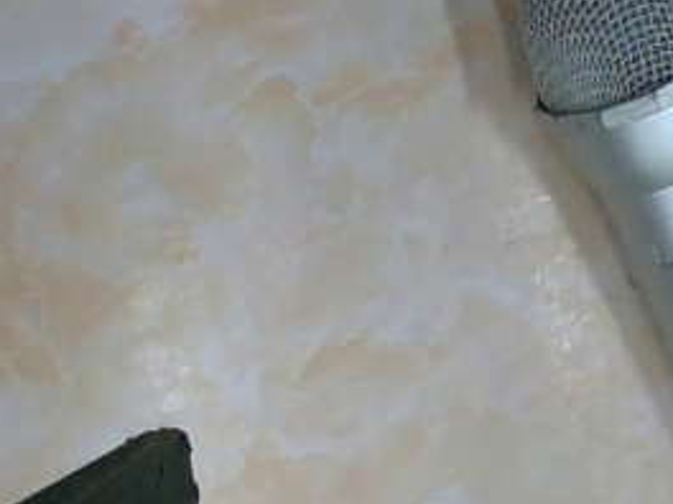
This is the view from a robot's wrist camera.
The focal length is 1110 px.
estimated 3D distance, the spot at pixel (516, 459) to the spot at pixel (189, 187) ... 12.0 centimeters
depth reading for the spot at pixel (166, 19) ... 26.8 centimeters
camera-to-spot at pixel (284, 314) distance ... 28.8 centimeters
